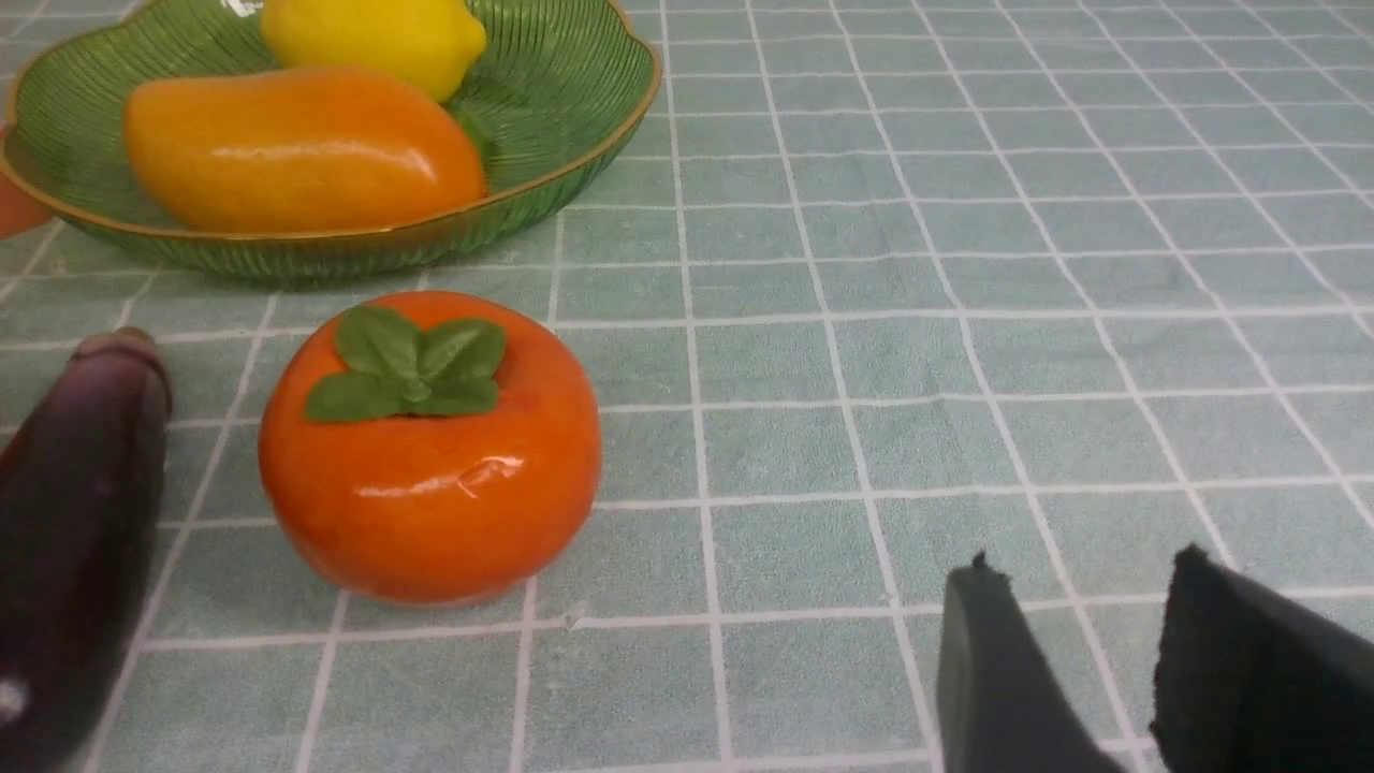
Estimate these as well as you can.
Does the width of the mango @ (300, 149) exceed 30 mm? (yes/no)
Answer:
Yes.
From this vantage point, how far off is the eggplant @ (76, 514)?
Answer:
Looks like 23.5 cm.
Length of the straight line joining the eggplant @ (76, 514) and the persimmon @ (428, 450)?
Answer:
The distance is about 9.2 cm.
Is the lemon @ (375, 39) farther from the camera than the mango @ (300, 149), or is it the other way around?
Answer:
The lemon is deeper.
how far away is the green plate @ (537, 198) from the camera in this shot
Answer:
It's about 34.1 cm away.
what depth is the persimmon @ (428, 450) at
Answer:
I'd say 21.9 cm.
